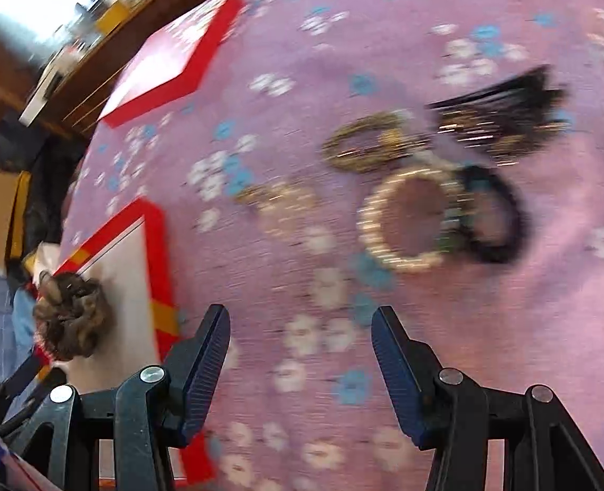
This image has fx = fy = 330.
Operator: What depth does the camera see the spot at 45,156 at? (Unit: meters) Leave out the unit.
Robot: 0.962
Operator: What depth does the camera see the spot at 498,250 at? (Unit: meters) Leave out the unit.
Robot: 0.158
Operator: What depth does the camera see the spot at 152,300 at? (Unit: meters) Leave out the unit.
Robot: 0.237
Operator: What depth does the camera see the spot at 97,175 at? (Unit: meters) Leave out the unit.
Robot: 0.443
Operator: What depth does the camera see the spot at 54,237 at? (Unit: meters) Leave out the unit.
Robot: 0.879
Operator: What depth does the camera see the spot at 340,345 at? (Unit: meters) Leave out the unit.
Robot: 0.188
